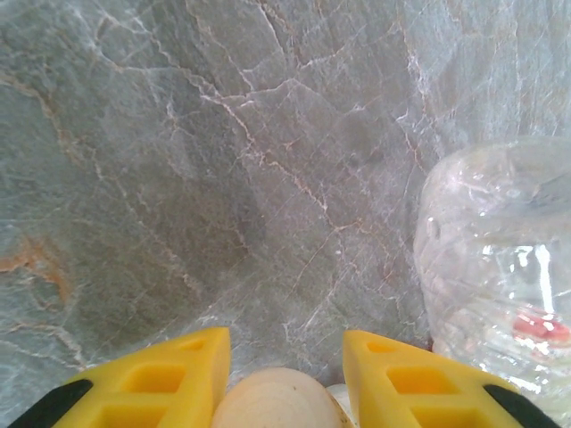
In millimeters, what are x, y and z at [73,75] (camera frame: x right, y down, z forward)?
(-41, -27, 68)

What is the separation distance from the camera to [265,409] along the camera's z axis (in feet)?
0.231

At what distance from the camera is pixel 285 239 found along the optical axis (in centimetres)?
11.1

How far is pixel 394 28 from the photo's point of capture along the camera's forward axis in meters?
0.109

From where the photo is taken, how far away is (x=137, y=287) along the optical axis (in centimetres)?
8.9

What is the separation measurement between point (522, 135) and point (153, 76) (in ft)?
0.593

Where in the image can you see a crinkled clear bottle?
(500, 267)

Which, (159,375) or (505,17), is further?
(505,17)

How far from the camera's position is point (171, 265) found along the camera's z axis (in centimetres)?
9.3

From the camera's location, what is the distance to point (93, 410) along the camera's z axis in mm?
57

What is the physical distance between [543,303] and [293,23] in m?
0.111

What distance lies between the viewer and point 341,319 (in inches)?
5.54

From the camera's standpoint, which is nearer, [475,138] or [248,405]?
[248,405]

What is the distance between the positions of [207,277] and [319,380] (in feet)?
0.258

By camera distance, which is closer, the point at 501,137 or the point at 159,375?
the point at 159,375

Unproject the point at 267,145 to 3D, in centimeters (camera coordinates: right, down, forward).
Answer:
(-0.4, -1.9, 9.7)

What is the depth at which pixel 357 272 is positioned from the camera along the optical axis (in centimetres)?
13.7

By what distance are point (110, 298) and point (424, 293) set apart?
132 millimetres
